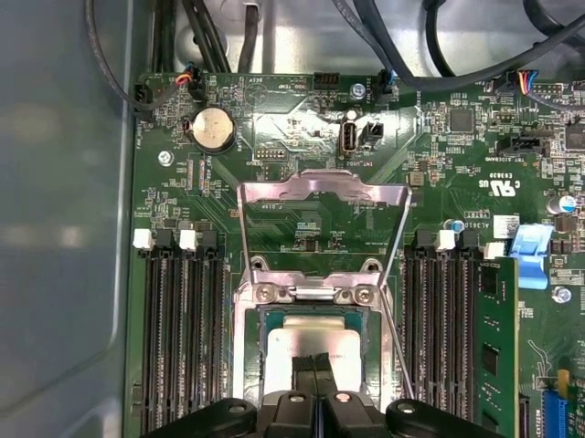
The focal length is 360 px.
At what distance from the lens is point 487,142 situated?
17.9 cm

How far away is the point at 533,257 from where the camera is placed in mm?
172

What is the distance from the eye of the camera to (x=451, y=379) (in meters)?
0.17

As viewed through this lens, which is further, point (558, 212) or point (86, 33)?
point (558, 212)

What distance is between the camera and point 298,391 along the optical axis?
112 millimetres

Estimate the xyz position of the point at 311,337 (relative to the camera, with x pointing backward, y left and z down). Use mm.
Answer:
(-166, -9, 52)

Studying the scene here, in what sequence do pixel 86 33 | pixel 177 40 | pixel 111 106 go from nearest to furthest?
pixel 86 33
pixel 111 106
pixel 177 40

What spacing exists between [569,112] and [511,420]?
148mm

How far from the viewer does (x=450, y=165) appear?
0.18 meters

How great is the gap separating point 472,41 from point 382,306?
15.1cm

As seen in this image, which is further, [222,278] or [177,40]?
[177,40]

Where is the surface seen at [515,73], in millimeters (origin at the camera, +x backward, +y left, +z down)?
(-166, -104, -69)

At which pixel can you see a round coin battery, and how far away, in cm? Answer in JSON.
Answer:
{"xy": [211, 129], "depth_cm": 17.4}

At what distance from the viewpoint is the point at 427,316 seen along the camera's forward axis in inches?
6.75

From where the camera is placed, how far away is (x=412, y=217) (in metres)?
0.18

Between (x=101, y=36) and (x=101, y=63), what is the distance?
1.7 centimetres

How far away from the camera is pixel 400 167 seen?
179 millimetres

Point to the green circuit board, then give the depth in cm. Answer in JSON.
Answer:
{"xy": [301, 214], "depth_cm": 17.7}

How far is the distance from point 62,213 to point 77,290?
0.103 ft
